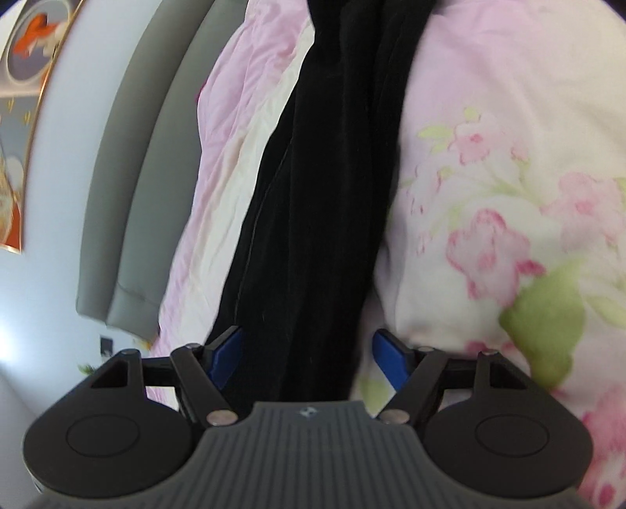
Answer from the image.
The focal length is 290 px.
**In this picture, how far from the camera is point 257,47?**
It's roughly 39.5 cm from the lens.

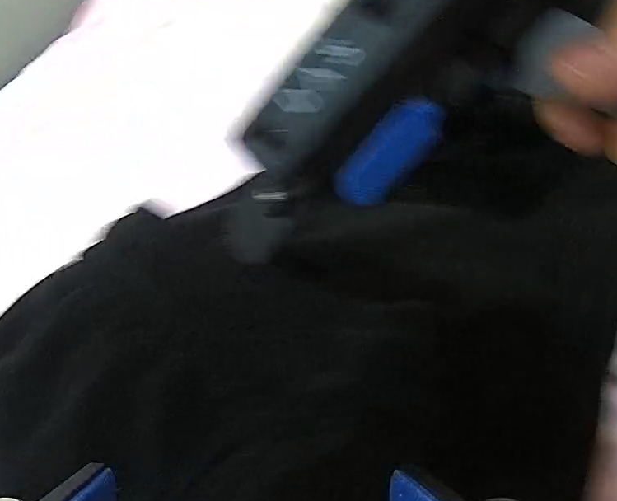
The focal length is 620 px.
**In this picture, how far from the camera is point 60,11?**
It's roughly 103.4 cm from the lens.

